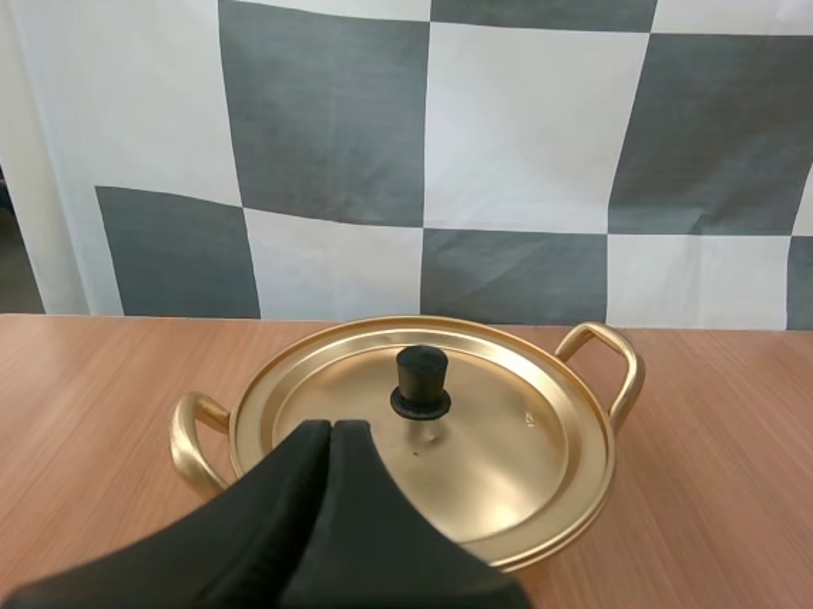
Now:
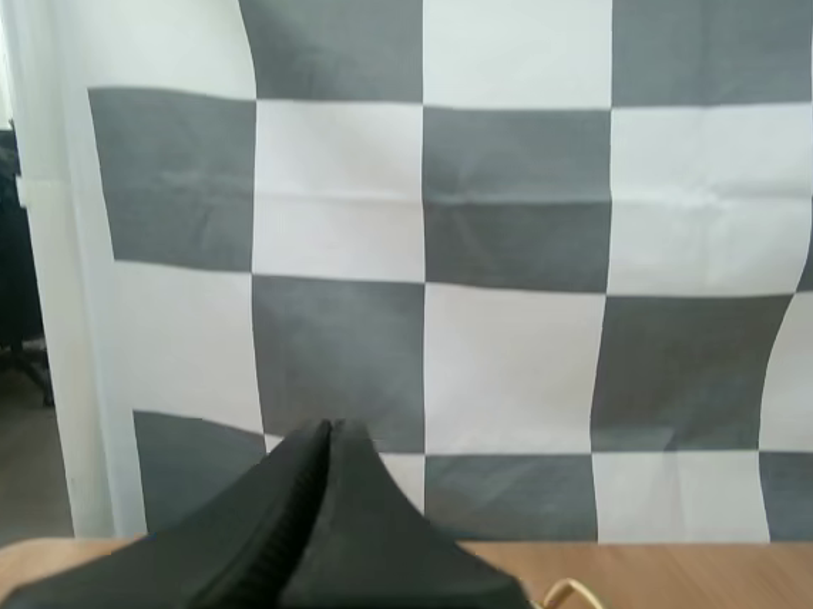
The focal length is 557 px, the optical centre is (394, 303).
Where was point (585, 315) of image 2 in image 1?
[622, 61]
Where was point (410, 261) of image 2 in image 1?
out of view
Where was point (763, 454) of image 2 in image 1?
[796, 240]
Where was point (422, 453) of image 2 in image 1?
[420, 226]
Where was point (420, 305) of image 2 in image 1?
[423, 49]
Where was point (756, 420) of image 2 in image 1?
[796, 200]
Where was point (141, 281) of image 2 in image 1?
[84, 14]
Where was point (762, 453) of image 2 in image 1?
[795, 238]
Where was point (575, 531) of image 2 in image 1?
[582, 315]
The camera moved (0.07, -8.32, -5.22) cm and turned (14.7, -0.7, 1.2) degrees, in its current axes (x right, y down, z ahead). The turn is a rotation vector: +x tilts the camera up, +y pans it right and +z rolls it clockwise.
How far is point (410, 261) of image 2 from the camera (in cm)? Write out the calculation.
Match in image 1: out of view, so can't triangulate
Depth ≈ 50.2 cm
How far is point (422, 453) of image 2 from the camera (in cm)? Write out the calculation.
Match in image 1: (420, 226)
Lens distortion: small
Without the rotation = (420, 226) rotated by (-14.7, 0.7, -1.2) degrees = (427, 369)
Shift in y = 369 - 453 = -84 px
Pixels from centre = 369 - 303 = 66 px
Depth = (focal length · move down - pixels from centre · move ahead) / shift = (557 · (-8.32) - 66 · (-5.22)) / (-84) = (-4634.24 - (-344.52)) / (-84) = -4289.72 / (-84) = 51.1 cm
